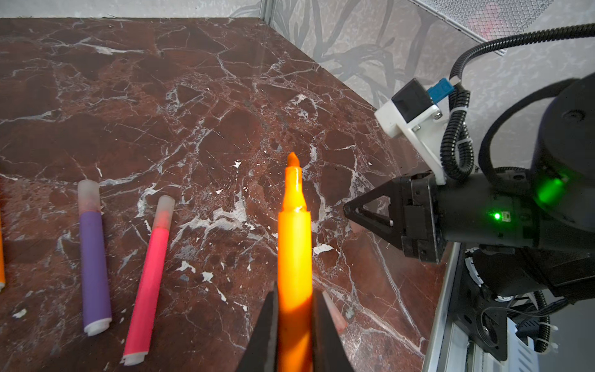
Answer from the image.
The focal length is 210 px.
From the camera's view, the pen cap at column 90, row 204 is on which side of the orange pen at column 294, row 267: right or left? left
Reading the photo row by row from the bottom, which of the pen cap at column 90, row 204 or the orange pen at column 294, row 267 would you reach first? the orange pen
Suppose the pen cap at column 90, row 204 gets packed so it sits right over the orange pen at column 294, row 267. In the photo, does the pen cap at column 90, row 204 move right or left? right
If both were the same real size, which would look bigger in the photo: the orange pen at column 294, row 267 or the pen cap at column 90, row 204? the orange pen
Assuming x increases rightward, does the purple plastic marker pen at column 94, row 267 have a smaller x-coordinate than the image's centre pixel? yes
